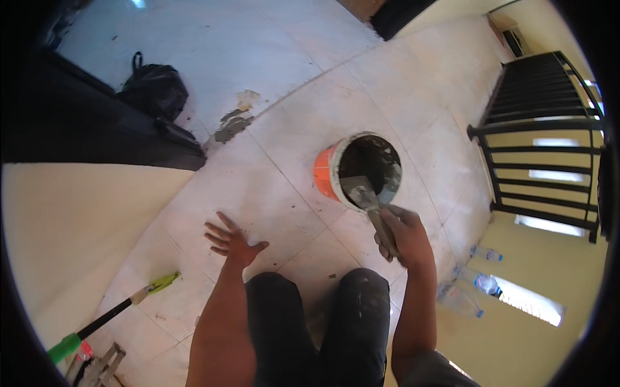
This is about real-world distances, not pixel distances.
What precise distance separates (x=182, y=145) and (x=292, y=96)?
356 mm

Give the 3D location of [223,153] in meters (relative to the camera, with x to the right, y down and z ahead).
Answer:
(-0.240, -0.106, 0.518)

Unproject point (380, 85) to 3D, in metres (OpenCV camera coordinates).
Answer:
(0.259, -0.385, 0.617)

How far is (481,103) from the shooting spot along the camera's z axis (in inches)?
30.98

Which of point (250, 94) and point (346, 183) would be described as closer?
point (346, 183)

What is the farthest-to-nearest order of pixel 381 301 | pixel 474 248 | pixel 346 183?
pixel 474 248 → pixel 381 301 → pixel 346 183

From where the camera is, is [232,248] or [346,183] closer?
[346,183]

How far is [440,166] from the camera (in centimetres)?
71.5

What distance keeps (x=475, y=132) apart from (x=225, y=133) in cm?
110.1

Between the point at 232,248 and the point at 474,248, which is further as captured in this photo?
the point at 474,248

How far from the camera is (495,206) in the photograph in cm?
82.1

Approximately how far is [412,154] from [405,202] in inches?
7.29

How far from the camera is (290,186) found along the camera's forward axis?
577mm

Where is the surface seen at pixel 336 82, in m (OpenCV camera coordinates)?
(0.089, -0.357, 0.579)

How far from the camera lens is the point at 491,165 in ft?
2.387

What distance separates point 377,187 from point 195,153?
0.481 metres

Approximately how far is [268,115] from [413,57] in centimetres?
69.7

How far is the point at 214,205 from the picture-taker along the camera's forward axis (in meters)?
0.524

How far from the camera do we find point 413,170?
26.60 inches

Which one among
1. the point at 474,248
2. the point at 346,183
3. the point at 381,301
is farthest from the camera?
the point at 474,248

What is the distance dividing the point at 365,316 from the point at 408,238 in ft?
1.003

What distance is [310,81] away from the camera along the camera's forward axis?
0.554m

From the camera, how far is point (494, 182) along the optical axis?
0.761 metres
